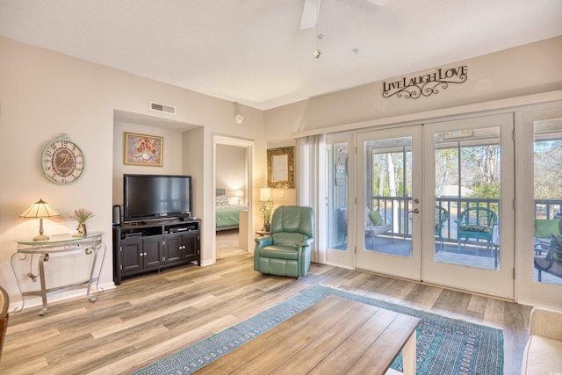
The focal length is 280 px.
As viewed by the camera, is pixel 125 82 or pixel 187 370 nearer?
pixel 187 370

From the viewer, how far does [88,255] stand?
11.8 ft

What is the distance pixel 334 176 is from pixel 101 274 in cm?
367

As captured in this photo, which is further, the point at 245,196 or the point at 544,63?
the point at 245,196

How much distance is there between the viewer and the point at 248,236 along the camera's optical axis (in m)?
5.61

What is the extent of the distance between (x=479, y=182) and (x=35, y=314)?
17.2 ft

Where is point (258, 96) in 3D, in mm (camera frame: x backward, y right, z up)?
(-4945, -400, 1633)

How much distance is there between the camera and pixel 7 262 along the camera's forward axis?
299cm

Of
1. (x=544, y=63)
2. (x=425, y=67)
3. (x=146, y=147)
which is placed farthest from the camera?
(x=146, y=147)

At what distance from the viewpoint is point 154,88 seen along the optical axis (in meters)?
4.13

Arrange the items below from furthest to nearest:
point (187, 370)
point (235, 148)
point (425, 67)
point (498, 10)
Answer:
point (235, 148) → point (425, 67) → point (498, 10) → point (187, 370)

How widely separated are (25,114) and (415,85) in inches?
189

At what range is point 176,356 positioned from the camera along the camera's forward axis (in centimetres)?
218

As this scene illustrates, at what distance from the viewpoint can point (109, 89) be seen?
145 inches

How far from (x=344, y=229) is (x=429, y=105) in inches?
86.6

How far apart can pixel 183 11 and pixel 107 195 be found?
2506 mm

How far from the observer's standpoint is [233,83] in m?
4.34

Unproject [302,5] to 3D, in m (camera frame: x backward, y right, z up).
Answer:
(-2.46, 0.19, 1.61)

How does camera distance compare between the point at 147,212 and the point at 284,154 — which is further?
the point at 284,154

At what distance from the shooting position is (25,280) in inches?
122

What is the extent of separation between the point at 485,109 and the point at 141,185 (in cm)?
469

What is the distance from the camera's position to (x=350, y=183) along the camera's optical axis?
174 inches

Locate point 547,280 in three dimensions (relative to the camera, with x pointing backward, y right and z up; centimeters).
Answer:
(-296, 286, -100)
